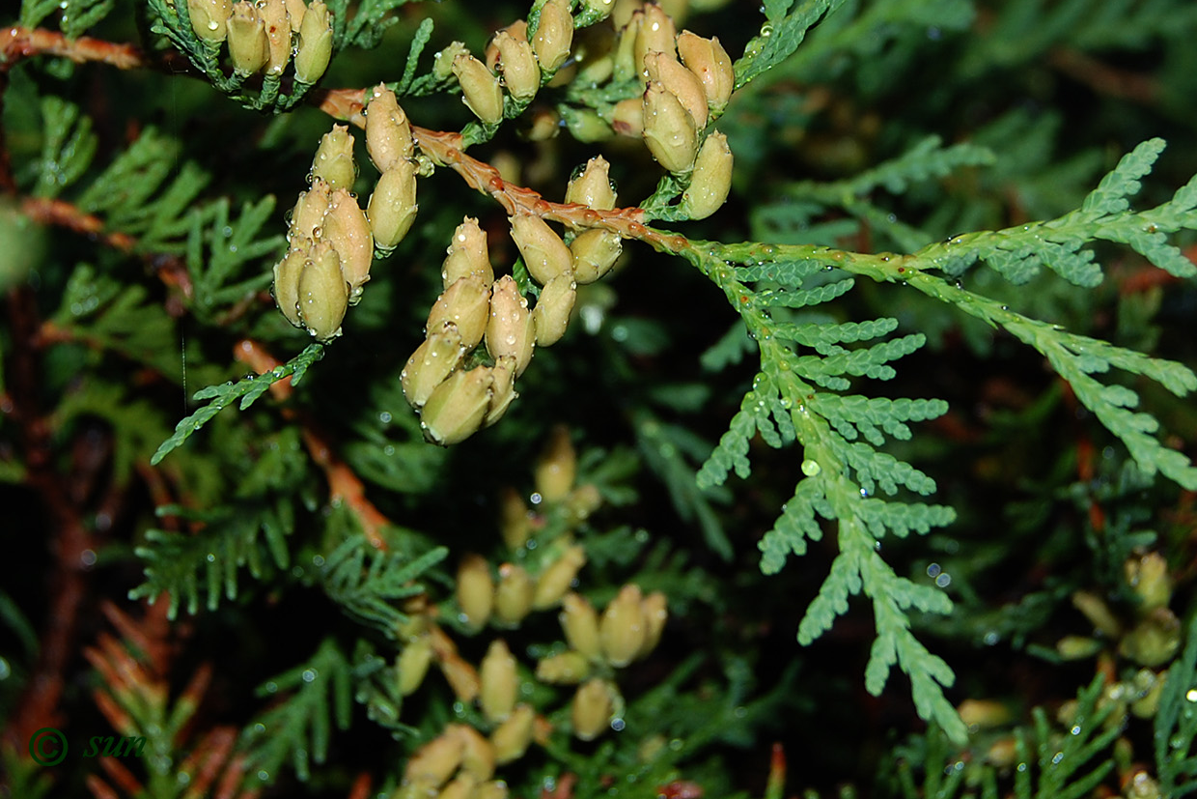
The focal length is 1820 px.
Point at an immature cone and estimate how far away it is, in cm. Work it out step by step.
Position in the image: (321, 292)
Edges: (321, 240), (323, 339)
Size in pixels = √((323 - 321)² + (339 - 240)²) = 99 px
True size ≈ 1.1 cm
Distance = focal length × true size / size in pixels = 1820 × 1.1 / 99 = 20.2 cm
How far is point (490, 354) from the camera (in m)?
0.197
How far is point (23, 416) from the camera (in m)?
0.242
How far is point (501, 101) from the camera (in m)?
0.206
